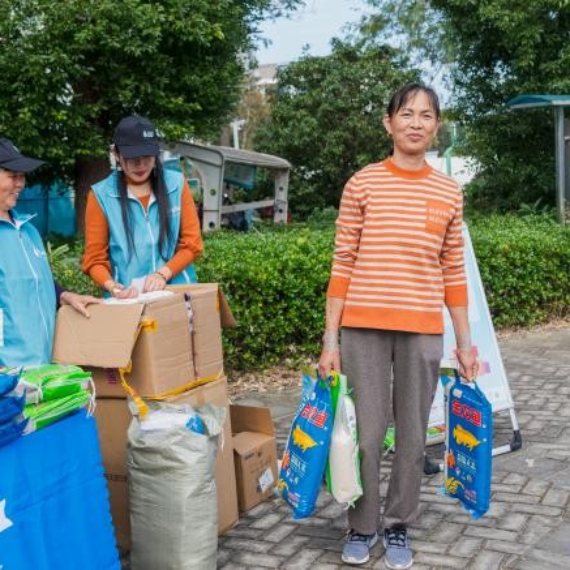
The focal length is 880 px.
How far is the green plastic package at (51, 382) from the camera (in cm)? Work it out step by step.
Endpoints: (24, 390), (90, 373)
Physical span ≈ 24.1 cm
Span in pixels = sqrt((90 - 24)^2 + (390 - 373)^2) = 68 px
Distance = focal length * physical span / span in pixels = 880 * 24.1 / 68 = 311.9 cm
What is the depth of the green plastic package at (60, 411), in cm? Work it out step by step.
Endpoints: (26, 421), (93, 395)
Physical span ≈ 24.8 cm
Span in pixels = sqrt((93 - 26)^2 + (421 - 395)^2) = 72 px
Distance = focal length * physical span / span in pixels = 880 * 24.8 / 72 = 303.1 cm
